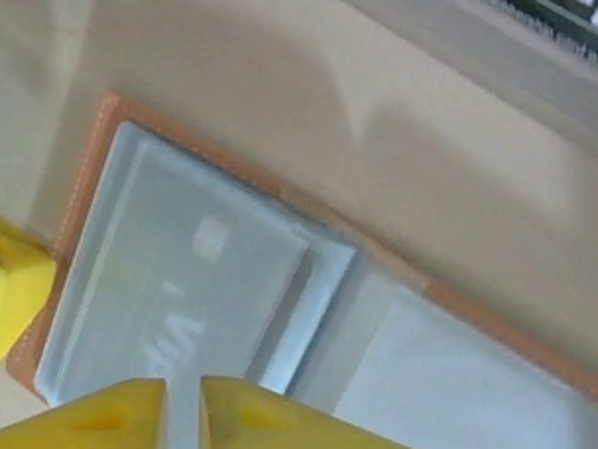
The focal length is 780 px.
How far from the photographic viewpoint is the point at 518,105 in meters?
0.172

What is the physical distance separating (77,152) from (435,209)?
105 mm

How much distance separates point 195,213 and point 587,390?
95 mm

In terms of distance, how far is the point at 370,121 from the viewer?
186mm

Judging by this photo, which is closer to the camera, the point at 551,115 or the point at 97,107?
the point at 551,115

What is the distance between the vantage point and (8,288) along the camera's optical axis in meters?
0.183

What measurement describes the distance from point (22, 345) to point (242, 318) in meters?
0.091

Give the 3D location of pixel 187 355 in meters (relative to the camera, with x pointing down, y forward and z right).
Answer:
(0.035, 0.209, -0.030)

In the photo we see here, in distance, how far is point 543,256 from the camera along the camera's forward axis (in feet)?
0.581

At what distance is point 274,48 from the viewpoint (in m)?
0.191

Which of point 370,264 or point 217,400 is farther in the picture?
point 370,264

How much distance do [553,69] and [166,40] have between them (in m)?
0.099

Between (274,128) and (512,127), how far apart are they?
0.185 ft

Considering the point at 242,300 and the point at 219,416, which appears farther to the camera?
the point at 242,300

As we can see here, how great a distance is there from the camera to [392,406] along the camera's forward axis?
0.188 m

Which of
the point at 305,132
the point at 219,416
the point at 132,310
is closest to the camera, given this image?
the point at 219,416

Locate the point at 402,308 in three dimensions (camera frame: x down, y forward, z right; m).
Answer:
(0.018, 0.182, 0.022)

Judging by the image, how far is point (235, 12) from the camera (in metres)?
0.193

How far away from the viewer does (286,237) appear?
0.623 ft

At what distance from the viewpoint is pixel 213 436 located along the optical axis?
7.7 cm

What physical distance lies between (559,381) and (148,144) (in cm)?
11.0

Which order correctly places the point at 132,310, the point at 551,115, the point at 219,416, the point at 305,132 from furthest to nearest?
the point at 132,310, the point at 305,132, the point at 551,115, the point at 219,416

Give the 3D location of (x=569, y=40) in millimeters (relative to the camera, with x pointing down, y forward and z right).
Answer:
(-34, 146, 48)
